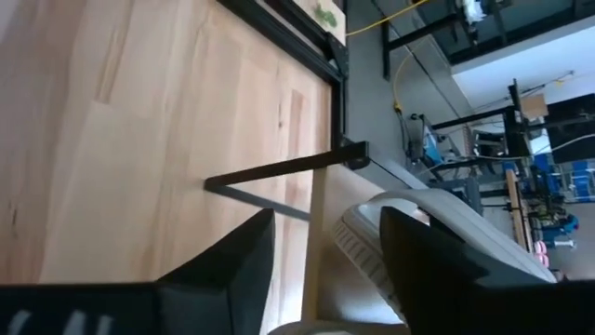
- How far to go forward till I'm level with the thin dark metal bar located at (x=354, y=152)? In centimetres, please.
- Ignoring sideways offset, the thin dark metal bar located at (x=354, y=152) is ahead of the fingertips along the gripper's axis by 9.2 cm.
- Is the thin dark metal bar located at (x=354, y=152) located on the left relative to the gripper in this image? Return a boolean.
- false
